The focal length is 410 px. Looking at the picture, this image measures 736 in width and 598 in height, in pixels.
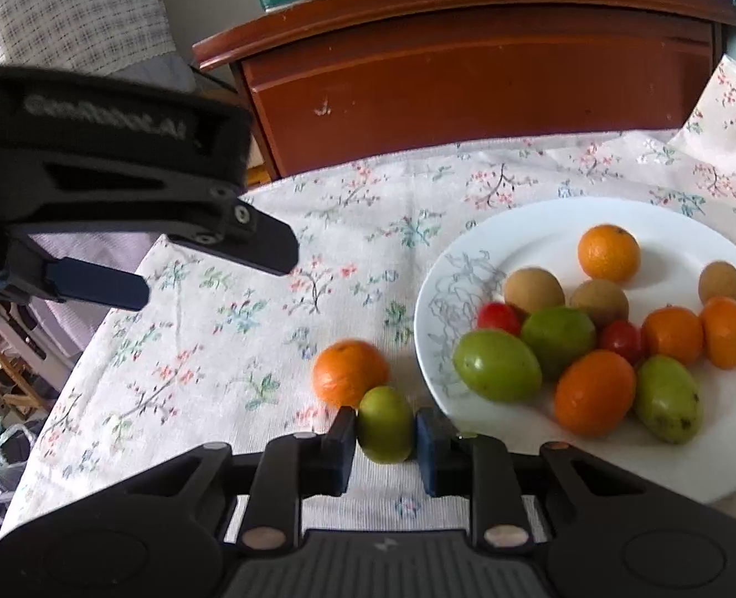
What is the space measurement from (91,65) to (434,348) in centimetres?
54.5

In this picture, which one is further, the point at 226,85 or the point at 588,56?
the point at 226,85

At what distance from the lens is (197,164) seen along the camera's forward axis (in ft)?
0.23

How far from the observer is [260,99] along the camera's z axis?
1.084ft

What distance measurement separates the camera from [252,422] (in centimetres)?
19.2

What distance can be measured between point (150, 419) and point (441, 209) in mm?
239

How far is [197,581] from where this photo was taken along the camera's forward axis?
43 mm

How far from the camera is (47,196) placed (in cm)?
6.5

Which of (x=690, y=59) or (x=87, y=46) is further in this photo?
(x=87, y=46)

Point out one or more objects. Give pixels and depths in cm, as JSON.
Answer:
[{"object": "green fruit", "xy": [386, 424], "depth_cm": 12.6}]

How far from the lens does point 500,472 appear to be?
0.08 metres

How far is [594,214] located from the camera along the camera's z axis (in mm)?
231

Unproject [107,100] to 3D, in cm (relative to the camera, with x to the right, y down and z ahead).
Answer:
(-4.9, -3.8, 6.0)

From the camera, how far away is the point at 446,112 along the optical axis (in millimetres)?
324

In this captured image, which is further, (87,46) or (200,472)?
(87,46)

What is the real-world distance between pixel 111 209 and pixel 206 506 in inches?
2.71

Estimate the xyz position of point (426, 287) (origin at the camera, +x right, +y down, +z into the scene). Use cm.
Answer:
(3.0, -0.6, 21.1)

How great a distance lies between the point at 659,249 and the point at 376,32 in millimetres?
259
